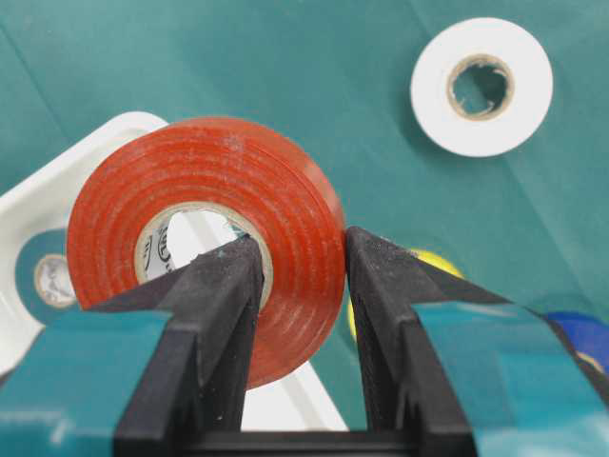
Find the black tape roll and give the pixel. not in the image
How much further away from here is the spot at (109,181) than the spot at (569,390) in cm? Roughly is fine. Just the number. 8
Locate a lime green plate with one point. lime green plate not found
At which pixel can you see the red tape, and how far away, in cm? (205,239), 41 centimeters
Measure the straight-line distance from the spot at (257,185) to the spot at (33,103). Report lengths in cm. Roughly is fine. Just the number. 34
